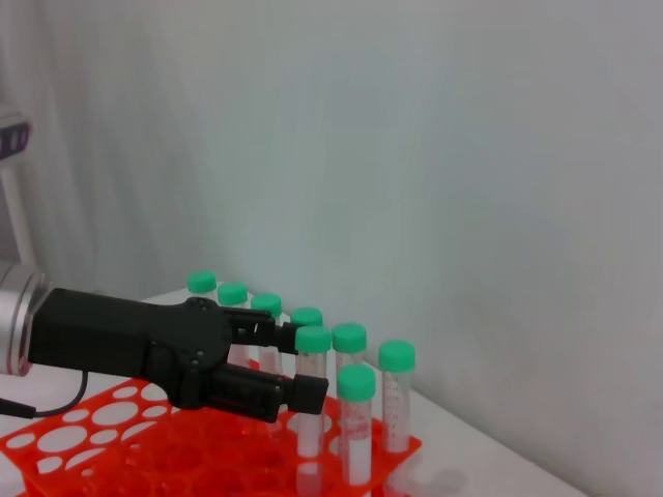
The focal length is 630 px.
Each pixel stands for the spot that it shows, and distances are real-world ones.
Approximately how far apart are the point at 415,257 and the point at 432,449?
131 mm

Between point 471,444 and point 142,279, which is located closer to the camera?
point 471,444

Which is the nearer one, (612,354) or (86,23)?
(612,354)

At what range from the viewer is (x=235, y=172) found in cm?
60.2

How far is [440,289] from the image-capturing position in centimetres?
43.8

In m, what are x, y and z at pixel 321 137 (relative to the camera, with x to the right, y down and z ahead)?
(-0.013, -0.089, 0.495)

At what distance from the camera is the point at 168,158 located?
69.4 centimetres

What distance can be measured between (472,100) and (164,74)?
38.9cm

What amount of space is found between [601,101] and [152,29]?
48.4 cm

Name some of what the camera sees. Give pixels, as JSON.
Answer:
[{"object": "green-capped tube", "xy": [311, 434]}]

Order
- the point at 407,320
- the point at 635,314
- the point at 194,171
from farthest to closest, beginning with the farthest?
1. the point at 194,171
2. the point at 407,320
3. the point at 635,314

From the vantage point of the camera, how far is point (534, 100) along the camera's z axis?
0.353 m

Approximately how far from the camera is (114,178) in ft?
2.677

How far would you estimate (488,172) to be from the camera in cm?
38.6

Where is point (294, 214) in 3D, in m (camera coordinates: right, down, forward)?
(-0.038, -0.031, 0.546)

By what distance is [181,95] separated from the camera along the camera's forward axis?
64.1 cm

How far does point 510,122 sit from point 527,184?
3.8cm

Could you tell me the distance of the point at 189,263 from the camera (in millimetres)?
720
